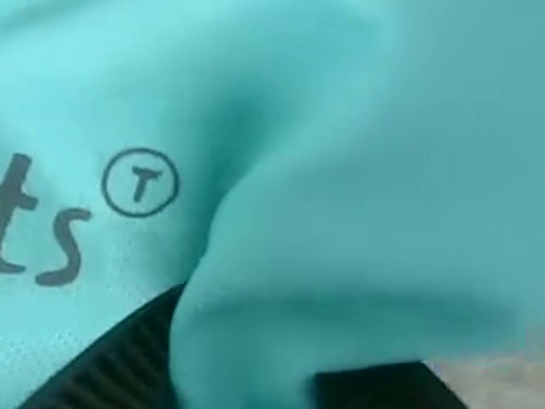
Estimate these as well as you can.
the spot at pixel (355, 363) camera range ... 11.4 centimeters
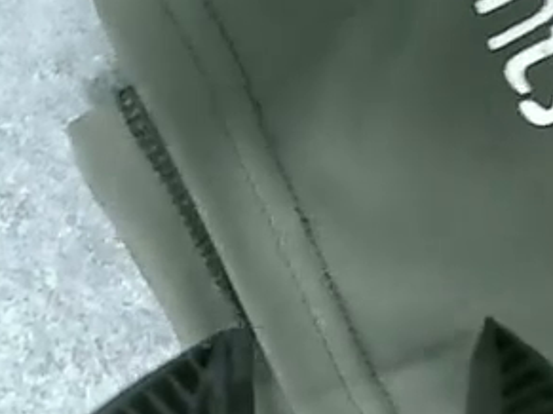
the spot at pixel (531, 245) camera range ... 16.1 centimeters
